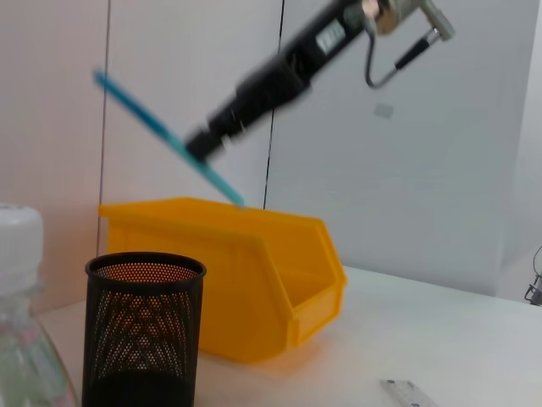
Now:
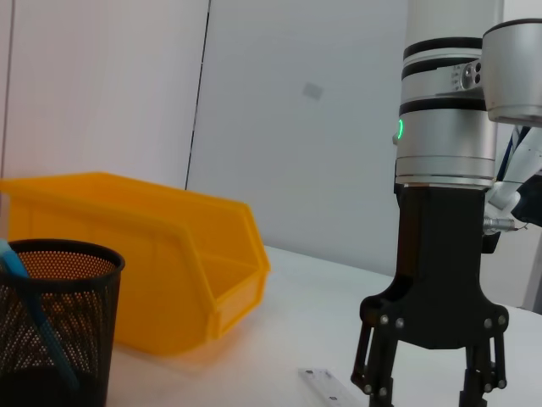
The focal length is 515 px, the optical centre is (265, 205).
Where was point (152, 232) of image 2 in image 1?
[231, 245]
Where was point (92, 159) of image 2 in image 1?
[178, 185]
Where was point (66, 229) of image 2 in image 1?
[155, 246]
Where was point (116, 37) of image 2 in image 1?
[196, 72]
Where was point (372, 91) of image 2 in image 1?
[447, 104]
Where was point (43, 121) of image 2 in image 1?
[134, 152]
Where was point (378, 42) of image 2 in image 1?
[450, 55]
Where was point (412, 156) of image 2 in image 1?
moved
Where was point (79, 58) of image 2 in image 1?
[163, 94]
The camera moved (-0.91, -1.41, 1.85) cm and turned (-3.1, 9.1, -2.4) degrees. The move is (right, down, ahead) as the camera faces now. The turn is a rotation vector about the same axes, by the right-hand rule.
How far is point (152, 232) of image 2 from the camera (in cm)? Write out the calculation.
Same point in image 1: (231, 245)
Lens distortion: small
Corrected for the turn = (231, 245) rotated by (3.1, -9.1, 2.4) degrees = (146, 214)
Disparity in y = 214 - 232 = -18 px
Pixels from centre = 214 - 205 = 9 px
Depth = (focal length * move down - pixels from centre * move ahead) / disparity = (515 * (-1.41) - 9 * 1.85) / (-18) = (-726.15 - 16.65) / (-18) = -742.8 / (-18) = 41.3 cm
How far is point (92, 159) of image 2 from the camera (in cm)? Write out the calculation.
Same point in image 1: (178, 185)
Lens distortion: small
Corrected for the turn = (178, 185) rotated by (3.1, -9.1, 2.4) degrees = (92, 150)
Disparity in y = 150 - 159 = -9 px, too small to triangulate
Estimated depth ~ 65.4 cm
